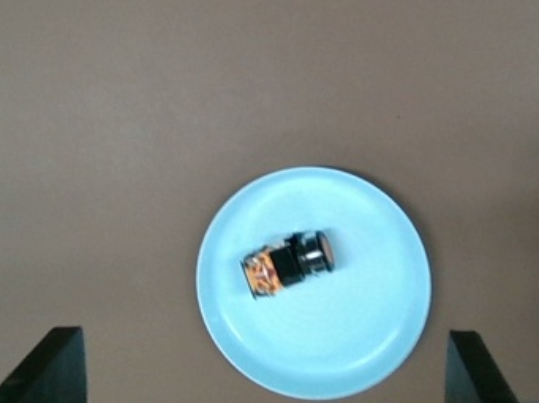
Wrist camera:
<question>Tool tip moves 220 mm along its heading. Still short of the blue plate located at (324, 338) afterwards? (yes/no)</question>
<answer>Yes</answer>
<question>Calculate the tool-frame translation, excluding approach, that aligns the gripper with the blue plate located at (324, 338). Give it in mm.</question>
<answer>Right by 27 mm, then down by 134 mm</answer>
